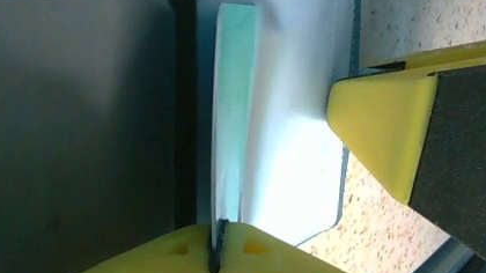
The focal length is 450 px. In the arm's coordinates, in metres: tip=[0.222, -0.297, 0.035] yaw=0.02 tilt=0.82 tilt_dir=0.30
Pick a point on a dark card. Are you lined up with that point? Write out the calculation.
Dark card: pixel (24, 156)
Going straight down, the gripper lands at: (149, 210)
Gap right in the picture ≈ -0.028 m
Gap up in the picture ≈ 0.023 m
Picture right, in the arm's axes = (cos(yaw), sin(yaw)) = (cos(0.02), sin(0.02)) = (1.000, 0.020)
Picture up, in the arm's axes = (-sin(yaw), cos(yaw)) = (-0.020, 1.000)
Move = gap right × picture right + gap up × picture up = -0.028 × (1.000, 0.020) + 0.023 × (-0.020, 1.000) = (-0.028, 0.022) m
Target = tip + move = (0.222, -0.297) + (-0.028, 0.022) = (0.194, -0.275) m
Distance to move = √((-0.028)² + 0.022²) = 0.036 m
Lined up (within 0.02 m)? 0.036 ≥ 0.02, so no
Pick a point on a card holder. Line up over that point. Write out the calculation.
Card holder: pixel (301, 86)
Going straight down, the gripper lands at: (149, 210)
Gap right in the picture ≈ 0.055 m
Gap up in the picture ≈ 0.021 m
Picture right, in the arm's axes = (cos(yaw), sin(yaw)) = (cos(0.02), sin(0.02)) = (1.000, 0.020)
Picture up, in the arm's axes = (-sin(yaw), cos(yaw)) = (-0.020, 1.000)
Move = gap right × picture right + gap up × picture up = 0.055 × (1.000, 0.020) + 0.021 × (-0.020, 1.000) = (0.055, 0.022) m
Target = tip + move = (0.222, -0.297) + (0.055, 0.022) = (0.277, -0.275) m
Distance to move = √(0.055² + 0.022²) = 0.059 m
Lined up to begin with (within 0.02 m)? 0.059 ≥ 0.02, so no
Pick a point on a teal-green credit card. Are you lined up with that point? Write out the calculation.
Teal-green credit card: pixel (235, 112)
Going straight down, the gripper lands at: (149, 210)
Gap right in the picture ≈ 0.013 m
Gap up in the picture ≈ 0.025 m
Picture right, in the arm's axes = (cos(yaw), sin(yaw)) = (cos(0.02), sin(0.02)) = (1.000, 0.020)
Picture up, in the arm's axes = (-sin(yaw), cos(yaw)) = (-0.020, 1.000)
Move = gap right × picture right + gap up × picture up = 0.013 × (1.000, 0.020) + 0.025 × (-0.020, 1.000) = (0.012, 0.025) m
Target = tip + move = (0.222, -0.297) + (0.012, 0.025) = (0.234, -0.272) m
Distance to move = √(0.012² + 0.025²) = 0.028 m
Lined up (within 0.02 m)? 0.028 ≥ 0.02, so no
